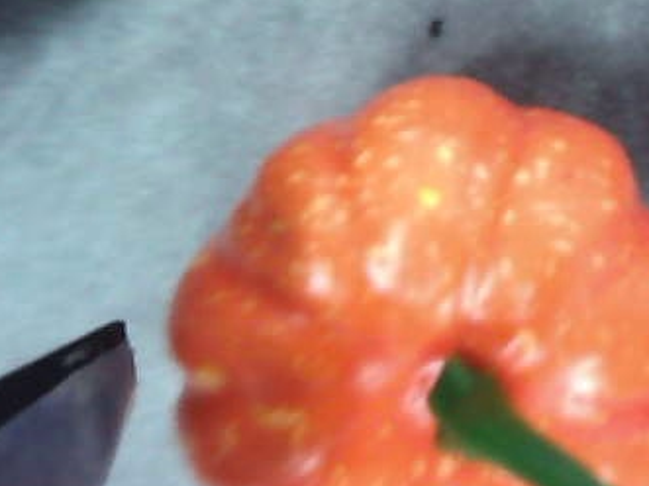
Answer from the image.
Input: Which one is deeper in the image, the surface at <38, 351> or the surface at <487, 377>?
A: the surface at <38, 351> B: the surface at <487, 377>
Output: A
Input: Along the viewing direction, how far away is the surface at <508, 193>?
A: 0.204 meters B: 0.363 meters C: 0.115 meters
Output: C
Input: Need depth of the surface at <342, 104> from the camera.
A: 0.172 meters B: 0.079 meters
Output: A
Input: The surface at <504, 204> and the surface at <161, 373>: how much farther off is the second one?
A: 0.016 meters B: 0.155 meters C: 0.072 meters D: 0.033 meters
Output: C
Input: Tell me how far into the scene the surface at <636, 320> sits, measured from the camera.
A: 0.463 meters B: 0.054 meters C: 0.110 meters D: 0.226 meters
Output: C
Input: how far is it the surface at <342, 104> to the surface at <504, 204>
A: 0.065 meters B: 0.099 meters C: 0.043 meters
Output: A
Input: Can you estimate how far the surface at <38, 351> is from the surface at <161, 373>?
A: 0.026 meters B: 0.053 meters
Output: A
